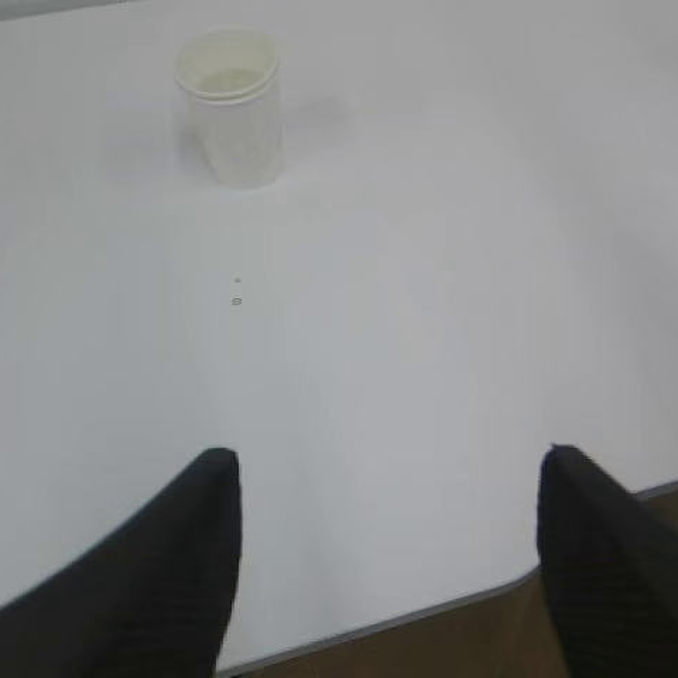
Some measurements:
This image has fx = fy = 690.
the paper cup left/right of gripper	left
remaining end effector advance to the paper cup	42 cm
